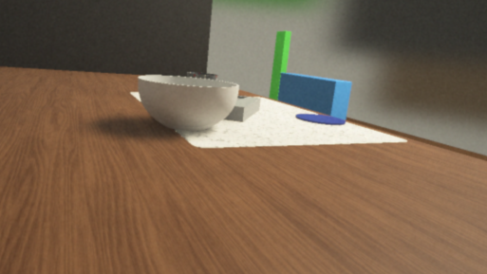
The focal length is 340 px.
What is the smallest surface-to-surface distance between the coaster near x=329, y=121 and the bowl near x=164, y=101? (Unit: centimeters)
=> 16.7
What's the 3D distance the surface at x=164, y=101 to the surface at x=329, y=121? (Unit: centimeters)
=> 31.5
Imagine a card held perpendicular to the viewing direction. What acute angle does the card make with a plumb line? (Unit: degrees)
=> 13
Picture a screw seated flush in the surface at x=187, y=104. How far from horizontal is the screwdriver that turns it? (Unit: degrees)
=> 14
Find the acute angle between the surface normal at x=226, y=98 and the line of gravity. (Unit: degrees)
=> 84
